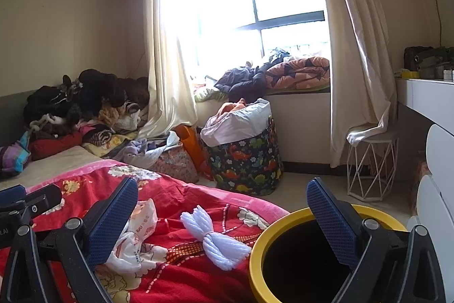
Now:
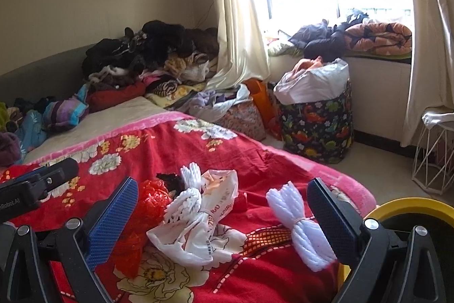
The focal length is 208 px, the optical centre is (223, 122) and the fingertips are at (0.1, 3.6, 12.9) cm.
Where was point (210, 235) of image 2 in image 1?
[137, 249]
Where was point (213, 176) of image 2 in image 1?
[137, 205]
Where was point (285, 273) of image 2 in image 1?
[201, 275]
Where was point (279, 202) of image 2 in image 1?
[191, 221]
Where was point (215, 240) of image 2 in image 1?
[143, 255]
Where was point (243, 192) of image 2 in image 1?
[164, 218]
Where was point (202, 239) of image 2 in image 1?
[130, 251]
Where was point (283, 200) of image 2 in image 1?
[194, 219]
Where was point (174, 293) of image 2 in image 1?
[115, 294]
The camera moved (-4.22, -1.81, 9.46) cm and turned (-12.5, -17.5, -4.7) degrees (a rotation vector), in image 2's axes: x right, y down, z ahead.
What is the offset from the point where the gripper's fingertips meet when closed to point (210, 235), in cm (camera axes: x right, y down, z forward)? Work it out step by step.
In image 1: (137, 249)
Lens distortion: too large to triangulate
Depth by eye ≈ 24.7 cm
Right of the camera ≈ -1.7 cm
Down from the camera ≈ 15.0 cm
Offset = (right, down, depth) - fingertips = (-1.7, 15.0, 24.7) - (0.1, 3.6, 12.9) = (-1.8, 11.4, 11.8) cm
Between the fingers? no
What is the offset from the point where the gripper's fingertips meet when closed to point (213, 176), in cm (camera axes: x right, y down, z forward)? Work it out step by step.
In image 1: (137, 205)
Lens distortion: too large to triangulate
Depth by eye ≈ 32.5 cm
Right of the camera ≈ -1.5 cm
Down from the camera ≈ 8.7 cm
Offset = (right, down, depth) - fingertips = (-1.5, 8.7, 32.5) - (0.1, 3.6, 12.9) = (-1.6, 5.1, 19.6) cm
Between the fingers? no
